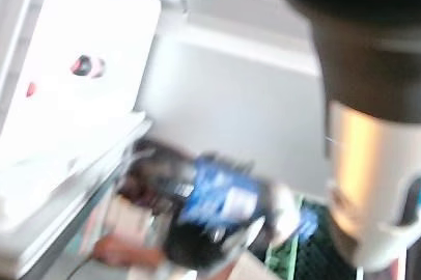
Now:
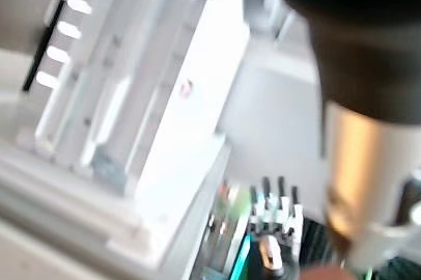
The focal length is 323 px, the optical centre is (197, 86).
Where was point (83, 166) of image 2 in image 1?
out of view
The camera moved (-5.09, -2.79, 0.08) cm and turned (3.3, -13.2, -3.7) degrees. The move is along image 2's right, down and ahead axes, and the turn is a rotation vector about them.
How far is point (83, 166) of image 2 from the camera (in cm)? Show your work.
In image 1: out of view, so can't triangulate
Estimated depth ≈ 33.2 cm
